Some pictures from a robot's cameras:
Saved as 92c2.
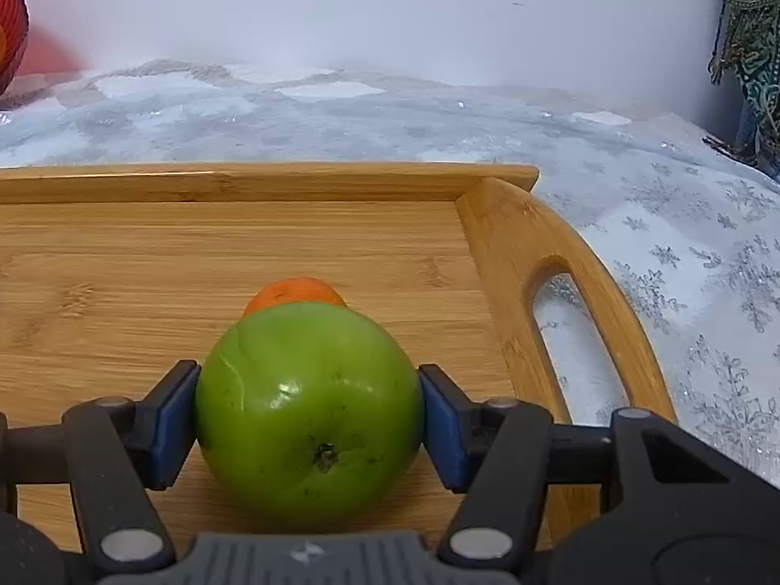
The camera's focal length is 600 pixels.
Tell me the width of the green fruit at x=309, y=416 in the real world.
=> To fit around the green fruit at x=309, y=416, the fingers should spread 48 millimetres.
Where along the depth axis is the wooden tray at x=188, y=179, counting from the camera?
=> From where the picture was taken, the wooden tray at x=188, y=179 is about 291 millimetres away.
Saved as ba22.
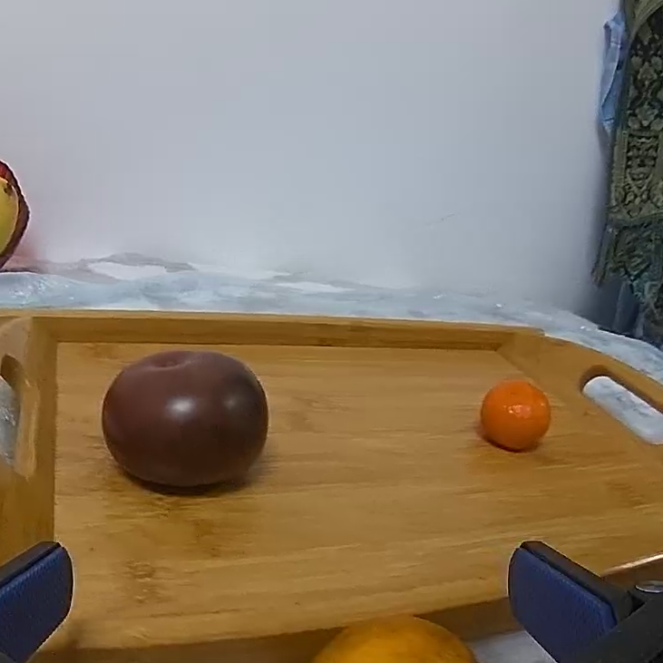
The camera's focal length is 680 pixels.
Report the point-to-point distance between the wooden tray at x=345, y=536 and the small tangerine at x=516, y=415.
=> The distance of the wooden tray at x=345, y=536 from the small tangerine at x=516, y=415 is about 125 millimetres.
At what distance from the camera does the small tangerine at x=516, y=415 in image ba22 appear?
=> The range from the camera to the small tangerine at x=516, y=415 in image ba22 is 328 millimetres.
